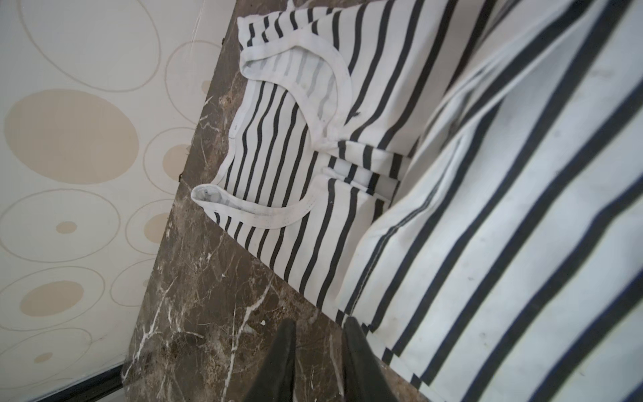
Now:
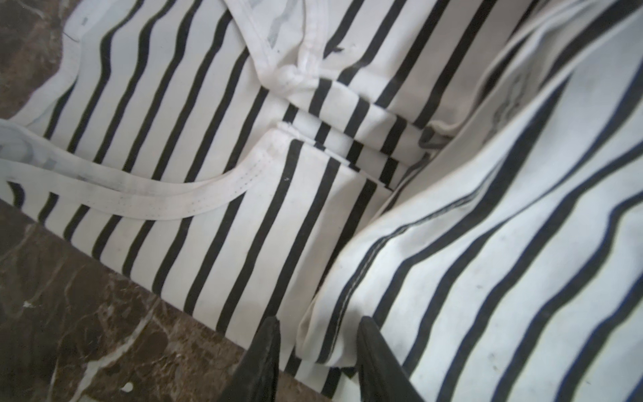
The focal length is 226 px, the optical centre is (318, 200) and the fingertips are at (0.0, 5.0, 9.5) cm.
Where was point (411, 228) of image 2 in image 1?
[400, 228]
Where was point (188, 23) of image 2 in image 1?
[278, 115]
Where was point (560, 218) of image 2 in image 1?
[532, 223]
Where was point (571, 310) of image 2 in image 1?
[560, 305]
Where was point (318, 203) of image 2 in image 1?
[351, 216]
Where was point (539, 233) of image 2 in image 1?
[515, 236]
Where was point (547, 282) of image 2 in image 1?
[530, 278]
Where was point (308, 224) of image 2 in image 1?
[346, 230]
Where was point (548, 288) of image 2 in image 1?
[532, 283]
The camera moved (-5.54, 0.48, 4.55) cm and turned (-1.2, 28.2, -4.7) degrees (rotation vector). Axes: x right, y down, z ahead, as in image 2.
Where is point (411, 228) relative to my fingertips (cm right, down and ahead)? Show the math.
Same point in image 1: (400, 228)
Lens distortion: small
Without the rotation = (400, 228) rotated by (1.2, -28.2, 4.7) degrees = (283, 224)
Disparity in x = 283 - 411 = -128 px
Pixels from centre = 283 - 318 = -35 px
Depth = (focal length × move right - pixels from centre × move ahead) / disparity = (226 × (-5.54) - (-35) × 4.55) / (-128) = (-1252.04 - (-159.25)) / (-128) = -1092.79 / (-128) = 8.5 cm
Right of the camera = (x - centre x) × depth / focal length = (411 - 318) × 8.5 / 226 = 3.5 cm
Down from the camera = (y - centre y) × depth / focal length = (228 - 200) × 8.5 / 226 = 1.1 cm
From the fingertips = (right, down, depth) - fingertips = (3.5, 1.1, 8.5) - (0.0, 5.0, 9.5) = (3.5, -3.9, -1.0) cm
If I closed now, would that point be between the fingertips? no
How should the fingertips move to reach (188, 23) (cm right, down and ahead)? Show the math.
Same point in image 1: (278, 115)
Lens distortion: small
Without the rotation = (278, 115) rotated by (1.2, -28.2, 4.7) degrees = (149, 79)
Disparity in y = 79 - 23 = 56 px
Pixels from centre = 79 - 200 = -121 px
Depth = (focal length × move down - pixels from centre × move ahead) / disparity = (226 × 0.48 - (-121) × 4.55) / 56 = (108.48 - (-550.55)) / 56 = 659.03 / 56 = 11.8 cm
Right of the camera ≈ -6.8 cm
Down from the camera ≈ -8.7 cm
From the fingertips = (right, down, depth) - fingertips = (-6.8, -8.7, 11.8) - (0.0, 5.0, 9.5) = (-6.8, -13.7, 2.3) cm
If I closed now, would that point be between the fingertips? no
